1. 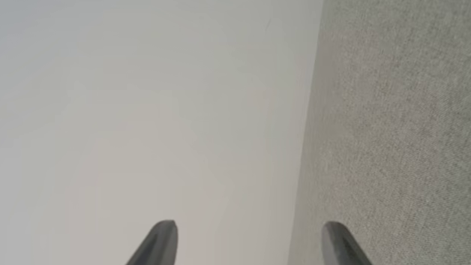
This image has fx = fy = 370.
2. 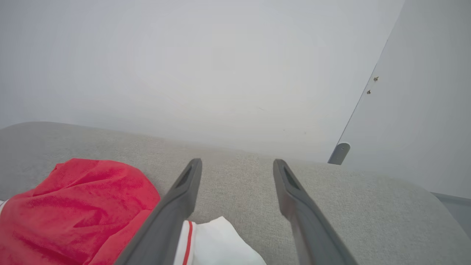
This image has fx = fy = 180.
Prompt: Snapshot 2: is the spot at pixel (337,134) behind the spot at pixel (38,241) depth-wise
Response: yep

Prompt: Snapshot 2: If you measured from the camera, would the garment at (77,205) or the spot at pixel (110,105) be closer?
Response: Of the garment at (77,205) and the spot at pixel (110,105), the lower depth value goes to the garment at (77,205).

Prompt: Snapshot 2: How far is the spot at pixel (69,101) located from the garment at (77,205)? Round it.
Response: distance from the spot at pixel (69,101) to the garment at (77,205) is roughly 59 cm

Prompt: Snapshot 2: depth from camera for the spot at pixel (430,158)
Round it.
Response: Judging by eye, the spot at pixel (430,158) is 53 cm from the camera.

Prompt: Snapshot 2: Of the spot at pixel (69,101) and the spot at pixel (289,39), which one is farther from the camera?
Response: Of the two, the spot at pixel (289,39) and the spot at pixel (69,101), the farther is the spot at pixel (69,101).

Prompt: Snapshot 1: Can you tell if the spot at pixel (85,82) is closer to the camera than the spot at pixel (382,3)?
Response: nope

